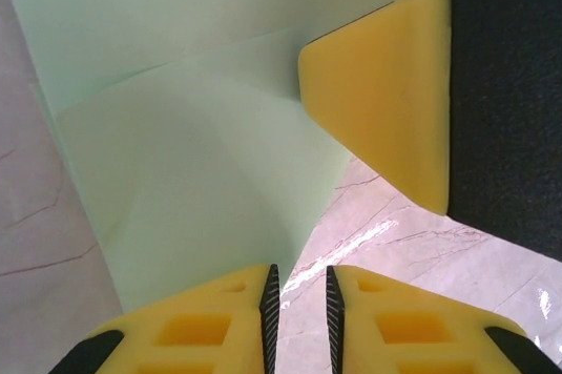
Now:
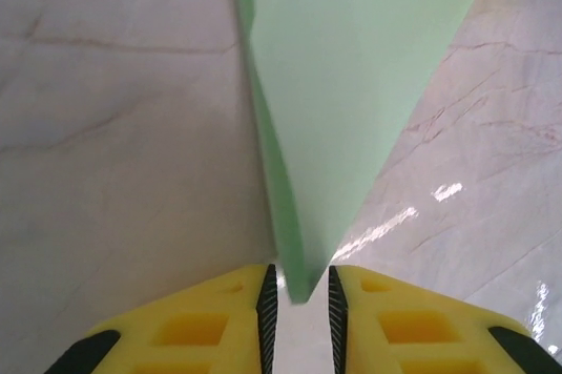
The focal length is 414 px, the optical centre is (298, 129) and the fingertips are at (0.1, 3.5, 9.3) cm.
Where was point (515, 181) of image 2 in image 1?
[436, 280]
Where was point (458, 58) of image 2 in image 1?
[350, 195]
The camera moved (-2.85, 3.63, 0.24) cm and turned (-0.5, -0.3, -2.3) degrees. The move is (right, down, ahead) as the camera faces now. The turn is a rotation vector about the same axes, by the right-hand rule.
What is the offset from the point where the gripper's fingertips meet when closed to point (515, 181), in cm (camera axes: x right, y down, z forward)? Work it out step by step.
In image 1: (436, 280)
Lens distortion: small
With the camera's turn undone = (436, 280) rotated by (0.5, 0.3, 2.3) degrees = (432, 282)
Parallax in y = 282 - 181 = 101 px
Pixels from centre = 282 - 129 = 153 px
Depth = (focal length * move down - pixels from centre * move ahead) / parallax = (414 * 3.63 - 153 * 0.24) / 101 = (1502.82 - 36.72) / 101 = 1466.1 / 101 = 14.5 cm
Right of the camera = (x - centre x) * depth / focal length = (515 - 298) * 14.5 / 414 = 7.6 cm
Down from the camera = (y - centre y) * depth / focal length = (181 - 129) * 14.5 / 414 = 1.8 cm
Offset = (right, down, depth) - fingertips = (7.6, 1.8, 14.5) - (0.1, 3.5, 9.3) = (7.5, -1.7, 5.2) cm
Between the fingers? no
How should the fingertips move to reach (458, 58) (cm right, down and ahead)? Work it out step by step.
In image 1: (350, 195)
Lens distortion: small
With the camera's turn undone = (350, 195) rotated by (0.5, 0.3, 2.3) degrees = (350, 193)
Parallax in y = 193 - 58 = 135 px
Pixels from centre = 193 - 129 = 64 px
Depth = (focal length * move down - pixels from centre * move ahead) / parallax = (414 * 3.63 - 64 * 0.24) / 135 = (1502.82 - 15.36) / 135 = 1487.46 / 135 = 11.0 cm
Right of the camera = (x - centre x) * depth / focal length = (458 - 298) * 11.0 / 414 = 4.3 cm
Down from the camera = (y - centre y) * depth / focal length = (58 - 129) * 11.0 / 414 = -1.9 cm
Offset = (right, down, depth) - fingertips = (4.3, -1.9, 11.0) - (0.1, 3.5, 9.3) = (4.2, -5.4, 1.7) cm
Between the fingers? no
